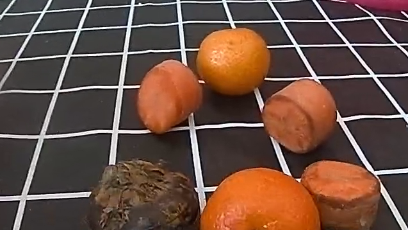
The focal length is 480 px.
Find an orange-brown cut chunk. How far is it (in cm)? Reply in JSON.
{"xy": [343, 206], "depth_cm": 16.1}
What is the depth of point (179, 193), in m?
0.162
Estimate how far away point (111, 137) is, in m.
0.229
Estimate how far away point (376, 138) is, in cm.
24.2
